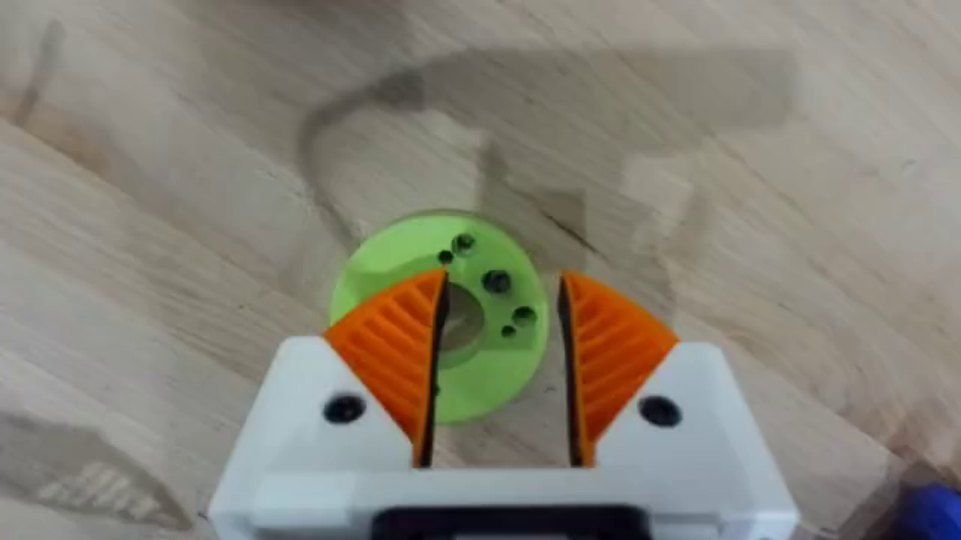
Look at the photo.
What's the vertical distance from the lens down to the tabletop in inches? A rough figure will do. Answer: 9 in
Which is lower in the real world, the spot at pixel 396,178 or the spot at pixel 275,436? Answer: the spot at pixel 396,178
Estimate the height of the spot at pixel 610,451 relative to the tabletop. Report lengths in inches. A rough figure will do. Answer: 6 in
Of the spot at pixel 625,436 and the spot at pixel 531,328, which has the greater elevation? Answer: the spot at pixel 625,436
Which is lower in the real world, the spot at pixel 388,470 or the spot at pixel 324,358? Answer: the spot at pixel 324,358
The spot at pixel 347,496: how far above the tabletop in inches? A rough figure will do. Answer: 7 in
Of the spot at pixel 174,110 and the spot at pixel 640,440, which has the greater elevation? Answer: the spot at pixel 640,440
